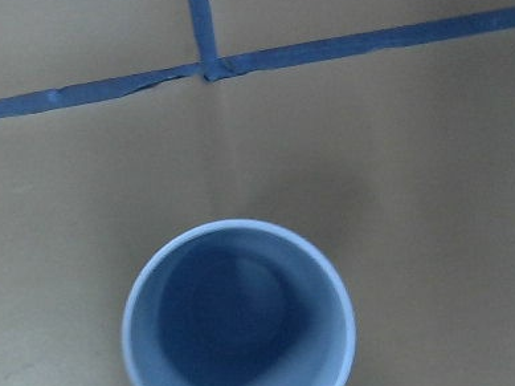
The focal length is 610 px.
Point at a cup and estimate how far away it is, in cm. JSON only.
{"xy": [240, 329], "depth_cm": 30.8}
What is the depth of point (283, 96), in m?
0.306
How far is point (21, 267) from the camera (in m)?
0.310
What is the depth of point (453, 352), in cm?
31.8
